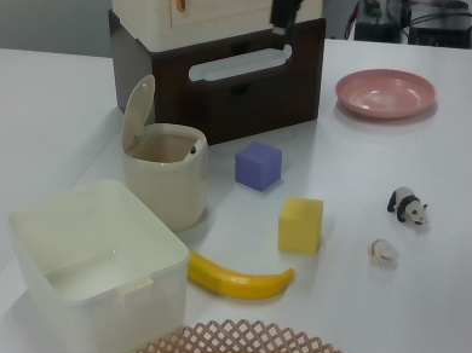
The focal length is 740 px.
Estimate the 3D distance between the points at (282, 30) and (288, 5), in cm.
5.4
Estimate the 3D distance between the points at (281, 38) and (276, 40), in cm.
0.9
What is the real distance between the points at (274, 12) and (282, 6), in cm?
1.6
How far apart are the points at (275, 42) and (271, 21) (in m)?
0.043
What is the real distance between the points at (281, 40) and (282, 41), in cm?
0.8
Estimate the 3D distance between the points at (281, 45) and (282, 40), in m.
0.007
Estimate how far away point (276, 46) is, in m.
1.058
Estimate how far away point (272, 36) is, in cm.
105.2
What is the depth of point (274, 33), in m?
1.041
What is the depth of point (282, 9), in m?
0.991
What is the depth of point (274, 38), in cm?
104.5
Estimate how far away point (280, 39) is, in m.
1.043
